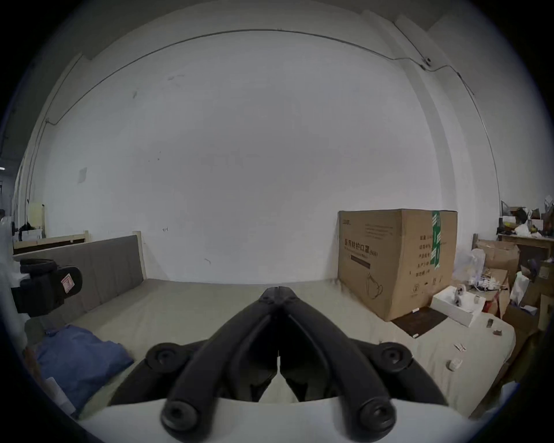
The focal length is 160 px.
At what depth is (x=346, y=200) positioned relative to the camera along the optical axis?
1115 millimetres

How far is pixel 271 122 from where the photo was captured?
105.2 centimetres

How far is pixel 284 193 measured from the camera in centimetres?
108.0

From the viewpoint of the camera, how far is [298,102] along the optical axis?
1.057 meters

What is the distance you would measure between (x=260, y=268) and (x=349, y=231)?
2.079 feet

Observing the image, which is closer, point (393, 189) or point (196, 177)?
point (196, 177)

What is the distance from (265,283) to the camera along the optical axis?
3.582 feet

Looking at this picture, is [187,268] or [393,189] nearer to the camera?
[187,268]

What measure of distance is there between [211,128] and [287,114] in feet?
1.873

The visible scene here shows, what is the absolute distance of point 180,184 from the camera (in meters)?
1.022

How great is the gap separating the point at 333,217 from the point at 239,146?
0.824 metres

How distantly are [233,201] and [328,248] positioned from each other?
0.735m

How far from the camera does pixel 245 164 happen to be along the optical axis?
105.3cm

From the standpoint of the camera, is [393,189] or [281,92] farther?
[393,189]

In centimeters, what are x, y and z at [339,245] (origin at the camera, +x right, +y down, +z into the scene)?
(45.1, 17.2, 111.9)

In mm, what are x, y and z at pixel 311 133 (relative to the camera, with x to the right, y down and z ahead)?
(253, -646, 1075)

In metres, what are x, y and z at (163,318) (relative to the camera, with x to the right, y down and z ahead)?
(-0.527, 0.452, 0.555)

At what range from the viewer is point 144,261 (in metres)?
1.015

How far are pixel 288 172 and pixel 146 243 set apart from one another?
1.213 m

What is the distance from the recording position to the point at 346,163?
1.103 meters

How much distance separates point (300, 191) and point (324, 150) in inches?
14.24
